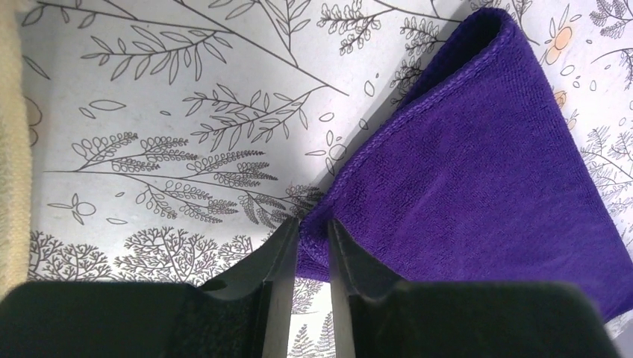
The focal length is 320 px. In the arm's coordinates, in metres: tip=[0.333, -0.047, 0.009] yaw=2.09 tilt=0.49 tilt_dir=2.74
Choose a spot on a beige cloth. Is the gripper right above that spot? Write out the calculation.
Beige cloth: pixel (14, 126)
Going straight down, the gripper lands at: (312, 224)
Error right in the picture ≈ -0.086 m
Error up in the picture ≈ 0.064 m
Picture right, in the arm's axes = (cos(yaw), sin(yaw)) = (cos(2.09), sin(2.09)) = (-0.496, 0.868)
Picture up, in the arm's axes = (-sin(yaw), cos(yaw)) = (-0.868, -0.496)
Move = error right × picture right + error up × picture up = -0.086 × (-0.496, 0.868) + 0.064 × (-0.868, -0.496) = (-0.013, -0.106) m
Target = tip + move = (0.333, -0.047) + (-0.013, -0.106) = (0.320, -0.153) m
Length of the move = √((-0.013)² + (-0.106)²) = 0.107 m
Lined up (within 0.02 m)? 0.107 ≥ 0.02, so no
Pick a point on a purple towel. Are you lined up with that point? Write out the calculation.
Purple towel: pixel (462, 197)
Going straight down, the gripper lands at: (312, 224)
Error right in the picture ≈ 0.090 m
Error up in the picture ≈ -0.008 m, ignoring height (the point only appears above the landing spot because of the viewpoint)
Picture right, in the arm's axes = (cos(yaw), sin(yaw)) = (cos(2.09), sin(2.09)) = (-0.496, 0.868)
Picture up, in the arm's axes = (-sin(yaw), cos(yaw)) = (-0.868, -0.496)
Move = error right × picture right + error up × picture up = 0.090 × (-0.496, 0.868) + (-0.008) × (-0.868, -0.496) = (-0.038, 0.082) m
Target = tip + move = (0.333, -0.047) + (-0.038, 0.082) = (0.295, 0.035) m
Length of the move = √((-0.038)² + 0.082²) = 0.090 m
Lined up (within 0.02 m)? 0.090 ≥ 0.02, so no
